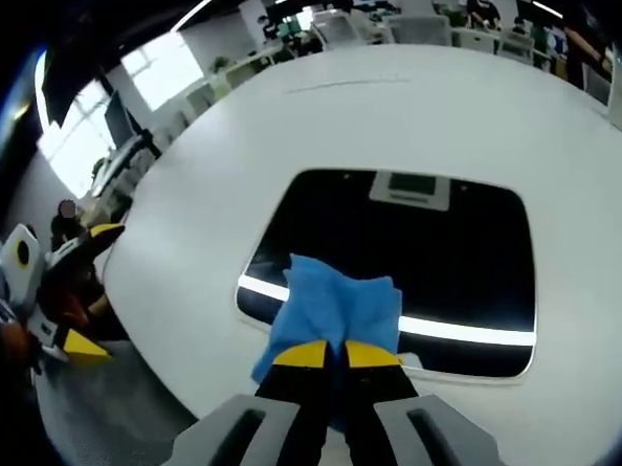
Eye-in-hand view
Input: What is the Euclidean distance between the crumpled cloth seen at column 333, row 307 and point column 191, row 95, in m?
Output: 4.676 m
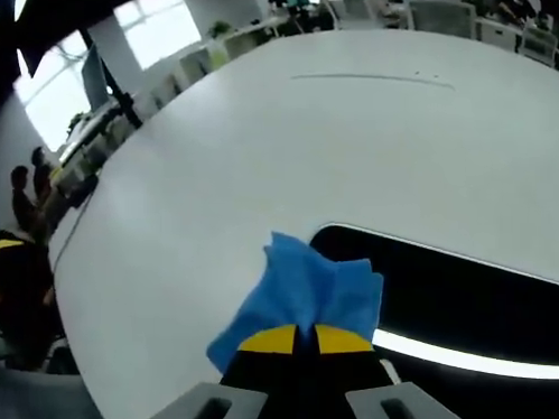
Input: What is the Euclidean distance between the white round table seen at column 372, row 138 and the crumpled blue cleaning cloth seen at column 304, row 295, in m?
Output: 0.183 m
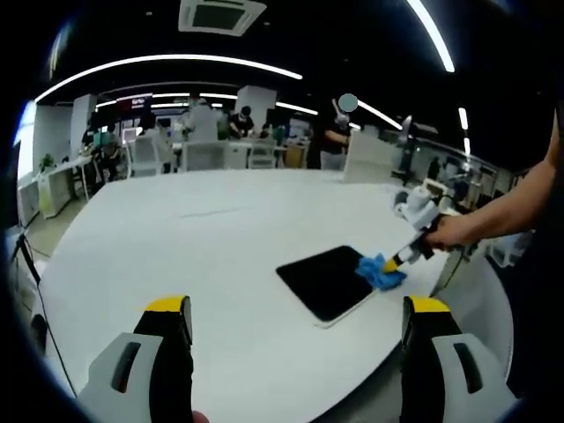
Input: What is the Euclidean distance between the folded blue cleaning cloth seen at column 378, row 273 and the white table seen at column 220, row 255, in m?
Output: 0.354 m
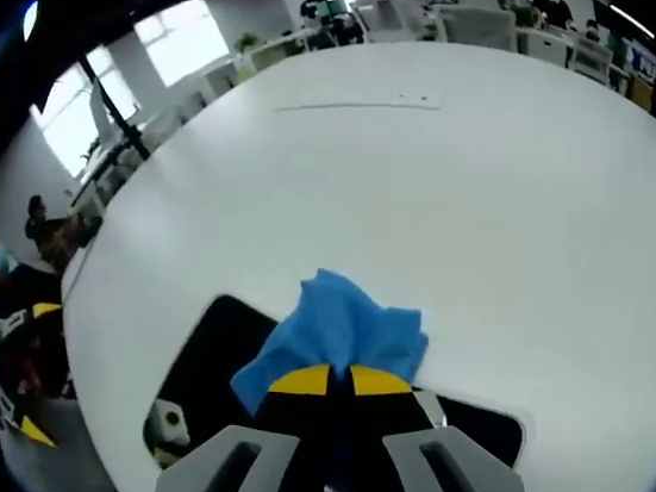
Input: What is the Euclidean distance between point column 526, row 164 and the blue cloth seen at column 338, row 327, in m?
Output: 0.233 m
